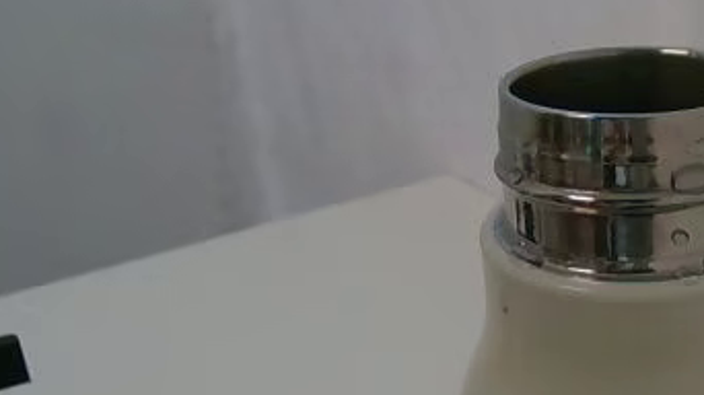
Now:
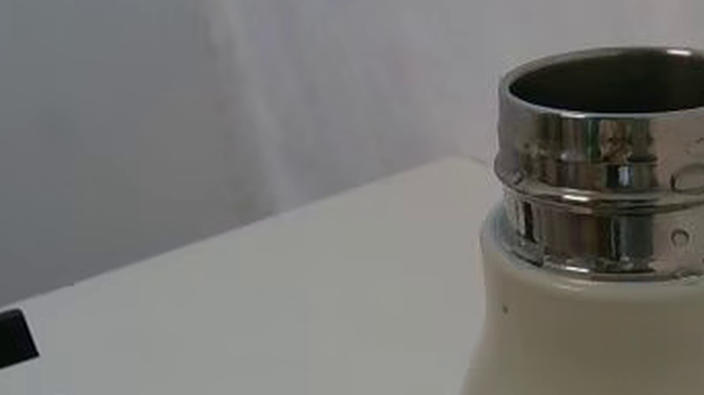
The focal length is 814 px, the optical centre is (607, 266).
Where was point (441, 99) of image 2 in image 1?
[438, 121]
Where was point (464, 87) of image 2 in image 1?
[462, 112]
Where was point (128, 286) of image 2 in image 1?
[113, 289]
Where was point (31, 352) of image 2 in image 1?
[23, 377]
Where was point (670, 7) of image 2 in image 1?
hidden
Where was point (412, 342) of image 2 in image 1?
[393, 371]
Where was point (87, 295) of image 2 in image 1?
[71, 295]
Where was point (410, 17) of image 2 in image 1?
[414, 38]
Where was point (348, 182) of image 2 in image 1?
[338, 190]
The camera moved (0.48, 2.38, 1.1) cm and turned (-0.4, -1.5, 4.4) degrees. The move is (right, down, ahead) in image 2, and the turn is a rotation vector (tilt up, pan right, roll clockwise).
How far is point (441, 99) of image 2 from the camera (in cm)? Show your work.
Match in image 1: (438, 121)
Lens distortion: small
Without the rotation = (438, 121) rotated by (0.4, 1.5, -4.4) degrees = (449, 128)
Disparity in y = 128 − 99 = 29 px
Pixels from centre = 128 − 266 = -138 px
Depth = (focal length × move down − pixels from centre × move ahead) / disparity = (814 × 2.38 − (-138) × 1.1) / 29 = (1937.32 − (-151.8)) / 29 = 2089.12 / 29 = 72.0 cm
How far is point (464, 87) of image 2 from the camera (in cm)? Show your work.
Match in image 1: (462, 112)
Lens distortion: small
Without the rotation = (462, 112) rotated by (0.4, 1.5, -4.4) degrees = (472, 118)
Disparity in y = 118 − 87 = 31 px
Pixels from centre = 118 − 266 = -148 px
Depth = (focal length × move down − pixels from centre × move ahead) / disparity = (814 × 2.38 − (-148) × 1.1) / 31 = (1937.32 − (-162.8)) / 31 = 2100.12 / 31 = 67.7 cm
